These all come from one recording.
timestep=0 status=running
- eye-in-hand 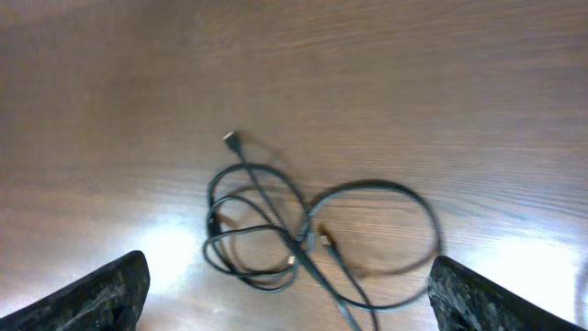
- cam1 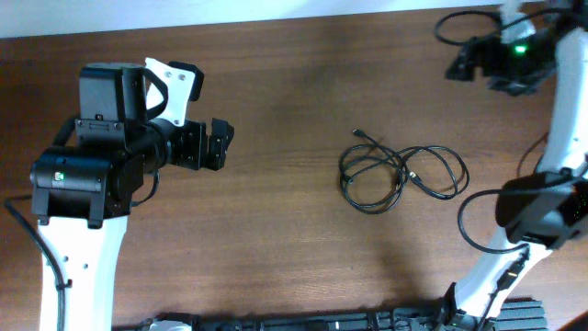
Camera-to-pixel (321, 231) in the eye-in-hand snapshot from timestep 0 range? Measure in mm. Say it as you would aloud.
three hundred fifty millimetres
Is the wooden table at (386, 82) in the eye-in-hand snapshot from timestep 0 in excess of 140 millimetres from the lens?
yes
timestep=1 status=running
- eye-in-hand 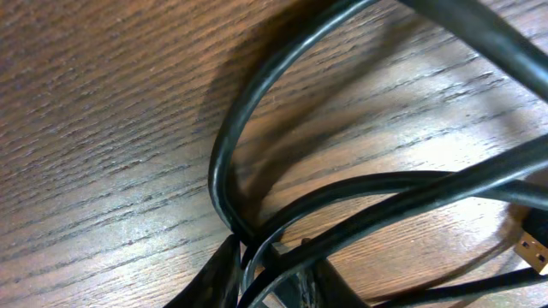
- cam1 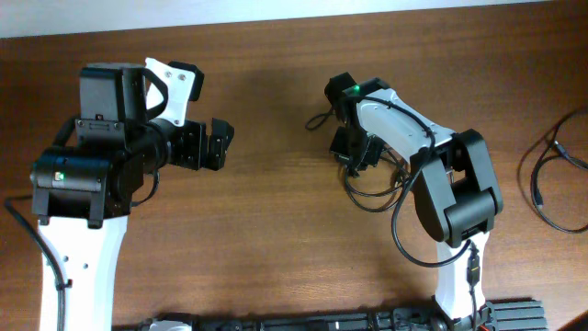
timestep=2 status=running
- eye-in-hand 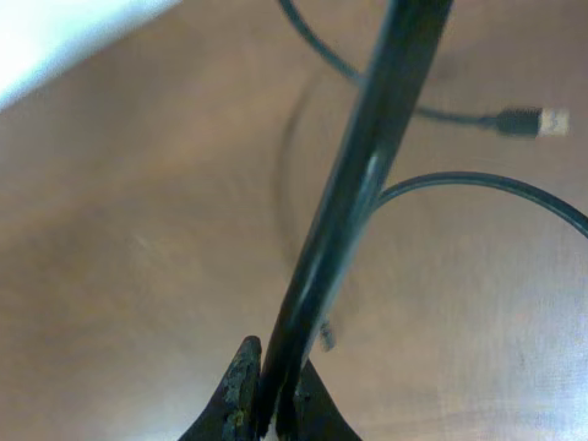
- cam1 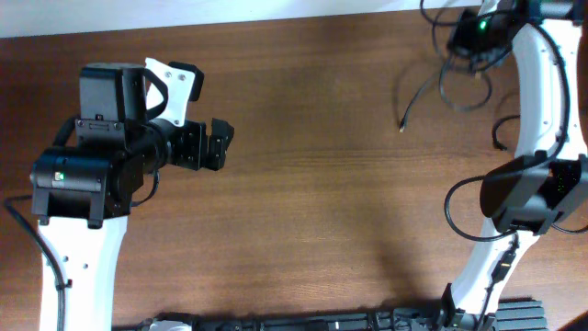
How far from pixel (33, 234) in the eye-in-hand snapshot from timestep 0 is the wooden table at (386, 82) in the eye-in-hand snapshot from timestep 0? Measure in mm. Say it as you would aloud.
seven hundred millimetres
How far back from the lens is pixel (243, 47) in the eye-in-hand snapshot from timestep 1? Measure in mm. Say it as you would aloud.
sixty-eight millimetres
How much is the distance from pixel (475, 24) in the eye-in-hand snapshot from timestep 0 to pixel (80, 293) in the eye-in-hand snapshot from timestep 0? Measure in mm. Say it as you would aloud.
three hundred nineteen millimetres
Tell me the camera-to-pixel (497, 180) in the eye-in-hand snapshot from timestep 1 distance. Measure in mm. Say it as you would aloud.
sixty-one millimetres
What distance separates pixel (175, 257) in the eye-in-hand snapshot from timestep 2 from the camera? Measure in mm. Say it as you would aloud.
three hundred forty-two millimetres
